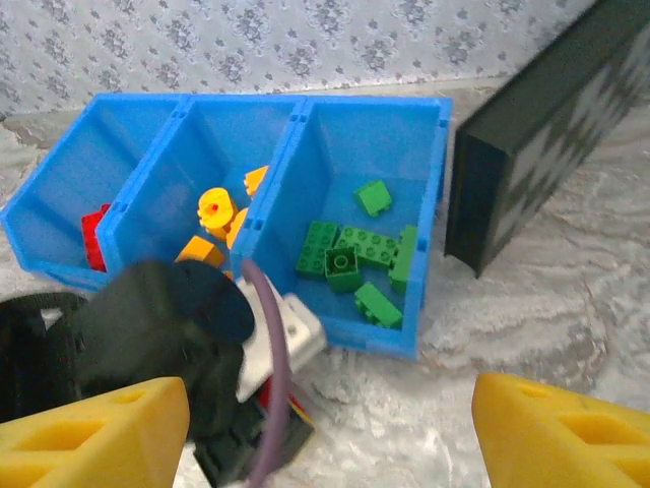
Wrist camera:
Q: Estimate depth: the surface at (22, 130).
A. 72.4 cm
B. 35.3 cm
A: A
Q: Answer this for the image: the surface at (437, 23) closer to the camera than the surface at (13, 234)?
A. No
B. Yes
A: A
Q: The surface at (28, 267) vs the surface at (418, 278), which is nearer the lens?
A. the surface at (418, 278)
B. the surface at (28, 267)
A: A
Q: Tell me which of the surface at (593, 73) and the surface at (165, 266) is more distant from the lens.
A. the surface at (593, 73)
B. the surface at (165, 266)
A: A
